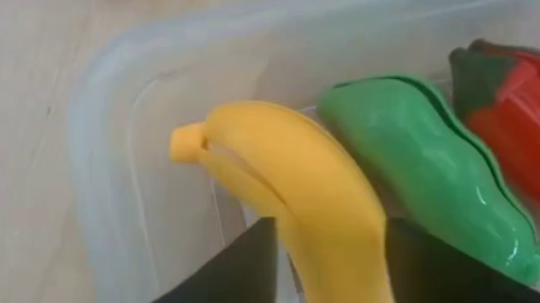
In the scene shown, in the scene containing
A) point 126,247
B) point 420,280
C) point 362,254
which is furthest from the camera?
point 126,247

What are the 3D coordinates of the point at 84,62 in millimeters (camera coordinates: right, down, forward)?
(-68, -33, 151)

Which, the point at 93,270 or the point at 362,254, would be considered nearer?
the point at 362,254

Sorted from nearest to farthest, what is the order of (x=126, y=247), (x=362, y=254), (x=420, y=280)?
(x=420, y=280) < (x=362, y=254) < (x=126, y=247)

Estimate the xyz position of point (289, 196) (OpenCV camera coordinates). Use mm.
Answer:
(5, 13, 111)

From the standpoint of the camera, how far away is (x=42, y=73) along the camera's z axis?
15.1 cm

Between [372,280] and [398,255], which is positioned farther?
[372,280]

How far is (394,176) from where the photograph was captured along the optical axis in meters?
0.12

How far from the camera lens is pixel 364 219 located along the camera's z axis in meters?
0.11

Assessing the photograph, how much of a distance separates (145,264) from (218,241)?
1.12 inches

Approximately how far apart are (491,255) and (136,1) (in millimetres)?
147

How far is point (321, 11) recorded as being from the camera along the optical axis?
14.9 centimetres

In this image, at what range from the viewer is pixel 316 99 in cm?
14.8

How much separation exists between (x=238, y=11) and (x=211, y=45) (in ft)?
0.05

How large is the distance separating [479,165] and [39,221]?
6.04 inches

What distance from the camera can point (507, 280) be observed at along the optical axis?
0.07 metres

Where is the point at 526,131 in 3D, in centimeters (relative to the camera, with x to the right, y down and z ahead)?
(7.7, -0.6, 11.7)

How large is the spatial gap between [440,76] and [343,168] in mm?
63

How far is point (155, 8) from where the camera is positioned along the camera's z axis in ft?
0.49

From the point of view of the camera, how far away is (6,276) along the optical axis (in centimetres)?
14.9

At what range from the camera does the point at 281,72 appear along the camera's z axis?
148 millimetres

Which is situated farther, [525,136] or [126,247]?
[126,247]

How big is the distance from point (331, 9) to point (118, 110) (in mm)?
87
